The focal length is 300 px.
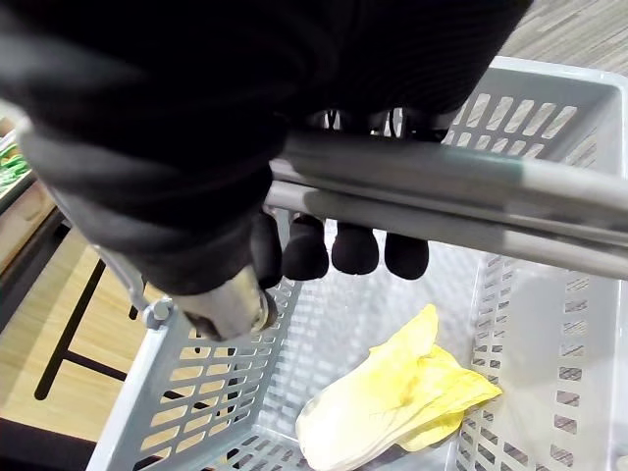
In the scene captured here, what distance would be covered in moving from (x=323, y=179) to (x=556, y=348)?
221mm

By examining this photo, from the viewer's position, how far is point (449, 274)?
1.176 feet

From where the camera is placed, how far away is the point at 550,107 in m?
0.23

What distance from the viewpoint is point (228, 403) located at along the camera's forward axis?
0.28m

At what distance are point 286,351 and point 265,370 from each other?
0.115 ft

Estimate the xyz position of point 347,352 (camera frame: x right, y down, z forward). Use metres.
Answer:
(0.048, 0.123, 0.348)

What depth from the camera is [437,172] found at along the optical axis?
0.244 feet

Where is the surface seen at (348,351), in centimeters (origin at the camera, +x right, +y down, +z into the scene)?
(5.0, 12.2, 34.9)

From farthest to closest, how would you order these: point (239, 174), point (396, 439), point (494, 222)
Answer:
point (396, 439) → point (494, 222) → point (239, 174)

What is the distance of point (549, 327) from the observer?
8.51 inches

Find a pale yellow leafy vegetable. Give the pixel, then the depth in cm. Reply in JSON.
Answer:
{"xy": [395, 393], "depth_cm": 28.6}

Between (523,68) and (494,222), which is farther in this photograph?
(523,68)

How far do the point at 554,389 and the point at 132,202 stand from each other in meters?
0.26

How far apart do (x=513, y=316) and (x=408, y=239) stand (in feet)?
0.76

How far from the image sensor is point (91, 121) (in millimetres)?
45

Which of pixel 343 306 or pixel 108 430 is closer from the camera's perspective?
pixel 108 430

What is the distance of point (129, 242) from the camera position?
61 millimetres

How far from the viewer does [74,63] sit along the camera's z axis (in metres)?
0.04

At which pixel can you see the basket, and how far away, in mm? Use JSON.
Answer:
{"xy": [196, 392], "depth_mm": 241}
